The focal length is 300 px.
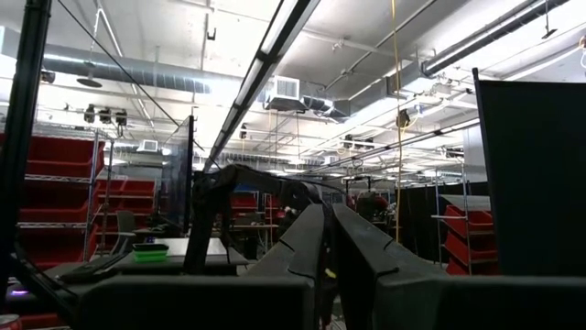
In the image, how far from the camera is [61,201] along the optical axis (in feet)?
5.004

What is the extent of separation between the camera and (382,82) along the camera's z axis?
11.023ft

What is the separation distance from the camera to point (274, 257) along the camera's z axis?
6.6 cm

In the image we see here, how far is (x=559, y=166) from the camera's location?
74.5 centimetres

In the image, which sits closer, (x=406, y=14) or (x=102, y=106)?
(x=406, y=14)

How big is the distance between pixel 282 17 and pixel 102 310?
72.01 inches

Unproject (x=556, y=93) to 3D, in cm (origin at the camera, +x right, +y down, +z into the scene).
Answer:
(70.9, -19.7, 79.7)

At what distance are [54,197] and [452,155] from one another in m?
4.909

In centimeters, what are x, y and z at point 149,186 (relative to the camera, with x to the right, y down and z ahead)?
(-142.6, 19.8, 284.8)

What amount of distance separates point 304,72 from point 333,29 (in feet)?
2.477

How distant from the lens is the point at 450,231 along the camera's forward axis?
10.681 ft

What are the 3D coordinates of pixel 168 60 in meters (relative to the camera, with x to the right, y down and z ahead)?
(-1.360, -1.118, 3.121)

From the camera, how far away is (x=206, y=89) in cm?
301.5

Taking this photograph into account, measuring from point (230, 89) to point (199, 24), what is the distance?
667mm

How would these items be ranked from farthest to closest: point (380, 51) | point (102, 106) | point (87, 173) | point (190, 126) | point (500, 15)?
point (102, 106), point (380, 51), point (500, 15), point (87, 173), point (190, 126)

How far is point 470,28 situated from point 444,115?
1668mm

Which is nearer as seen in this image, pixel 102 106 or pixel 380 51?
pixel 380 51

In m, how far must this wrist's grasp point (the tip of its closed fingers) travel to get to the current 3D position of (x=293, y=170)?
4.669

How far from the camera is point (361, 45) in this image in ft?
9.292

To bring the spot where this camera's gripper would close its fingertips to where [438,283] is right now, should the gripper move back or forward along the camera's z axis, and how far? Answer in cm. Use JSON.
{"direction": "back", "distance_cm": 7.2}

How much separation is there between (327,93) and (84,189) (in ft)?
9.171

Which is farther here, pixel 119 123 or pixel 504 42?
pixel 119 123

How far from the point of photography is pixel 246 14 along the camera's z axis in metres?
2.490

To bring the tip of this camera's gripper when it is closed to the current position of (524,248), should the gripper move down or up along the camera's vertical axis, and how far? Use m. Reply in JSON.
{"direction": "down", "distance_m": 0.181}

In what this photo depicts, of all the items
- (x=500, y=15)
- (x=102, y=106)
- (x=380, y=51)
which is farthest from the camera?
(x=102, y=106)

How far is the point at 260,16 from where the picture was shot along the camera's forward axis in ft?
8.242

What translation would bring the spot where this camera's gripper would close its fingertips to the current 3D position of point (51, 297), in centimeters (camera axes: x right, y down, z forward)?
(-54.4, 26.7, 52.6)
